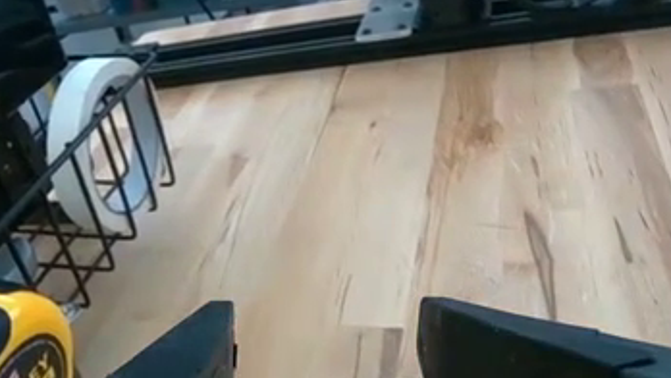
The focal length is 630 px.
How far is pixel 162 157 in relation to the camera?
40.9 centimetres

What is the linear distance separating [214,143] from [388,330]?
26.2cm

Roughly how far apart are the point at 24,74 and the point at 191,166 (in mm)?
173

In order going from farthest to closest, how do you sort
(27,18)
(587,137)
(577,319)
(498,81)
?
(498,81), (587,137), (27,18), (577,319)

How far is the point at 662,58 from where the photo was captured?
47.6cm

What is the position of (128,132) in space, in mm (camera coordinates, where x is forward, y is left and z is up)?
(378, 128, 35)

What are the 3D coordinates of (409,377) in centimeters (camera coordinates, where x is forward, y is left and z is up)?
(28.5, -3.3, -8.6)

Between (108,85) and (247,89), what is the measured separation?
0.822ft

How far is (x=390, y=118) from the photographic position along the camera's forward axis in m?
0.486

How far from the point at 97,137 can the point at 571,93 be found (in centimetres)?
32.5

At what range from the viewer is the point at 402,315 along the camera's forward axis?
0.319 m

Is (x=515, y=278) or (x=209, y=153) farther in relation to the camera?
(x=209, y=153)

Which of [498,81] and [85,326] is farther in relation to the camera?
[498,81]

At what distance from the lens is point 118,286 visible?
0.383m

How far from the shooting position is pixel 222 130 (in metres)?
0.531

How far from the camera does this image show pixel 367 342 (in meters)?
0.308

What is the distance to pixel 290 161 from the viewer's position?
466 millimetres
